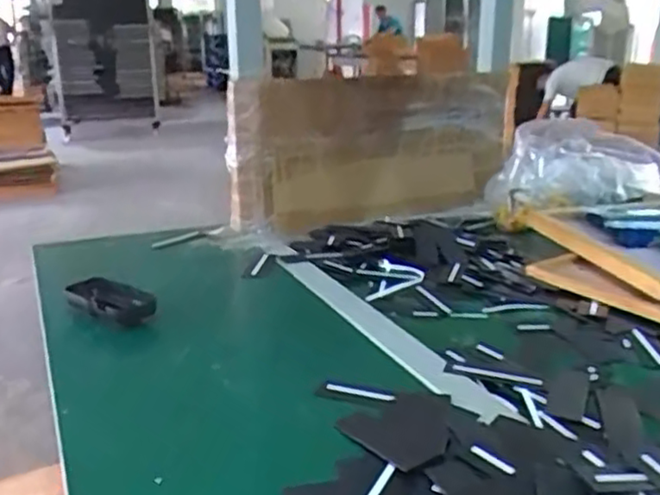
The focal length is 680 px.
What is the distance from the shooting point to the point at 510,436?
53.1 cm

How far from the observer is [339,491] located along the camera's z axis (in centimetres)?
46.2

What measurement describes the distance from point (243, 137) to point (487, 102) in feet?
1.53

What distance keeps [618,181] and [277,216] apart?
23.17 inches

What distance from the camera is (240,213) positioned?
112.4 cm

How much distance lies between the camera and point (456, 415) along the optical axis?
1.855 ft

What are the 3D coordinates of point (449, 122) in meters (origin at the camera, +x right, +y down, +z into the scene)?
(0.229, -0.241, 1.315)

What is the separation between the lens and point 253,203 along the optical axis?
111.4 centimetres

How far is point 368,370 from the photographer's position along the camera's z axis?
71.3 cm

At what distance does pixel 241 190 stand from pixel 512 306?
496 millimetres

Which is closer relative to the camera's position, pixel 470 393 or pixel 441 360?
pixel 470 393

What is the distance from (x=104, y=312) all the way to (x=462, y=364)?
1.261 ft

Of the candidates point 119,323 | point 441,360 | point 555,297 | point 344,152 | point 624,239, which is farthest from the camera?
point 344,152

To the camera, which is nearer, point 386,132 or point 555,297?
point 555,297

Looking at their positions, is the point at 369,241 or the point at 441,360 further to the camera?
the point at 369,241

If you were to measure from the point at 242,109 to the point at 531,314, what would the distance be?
0.56m

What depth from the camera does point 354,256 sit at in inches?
39.11

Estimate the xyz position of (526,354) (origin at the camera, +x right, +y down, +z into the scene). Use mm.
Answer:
(197, 107, 684)

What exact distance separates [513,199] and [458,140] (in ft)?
0.51

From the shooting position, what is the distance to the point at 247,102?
3.526 feet

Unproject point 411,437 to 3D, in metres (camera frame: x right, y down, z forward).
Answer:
(0.063, 0.147, 0.528)

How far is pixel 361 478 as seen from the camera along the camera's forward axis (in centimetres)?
47.8

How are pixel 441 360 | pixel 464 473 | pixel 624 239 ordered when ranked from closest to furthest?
pixel 464 473 < pixel 441 360 < pixel 624 239
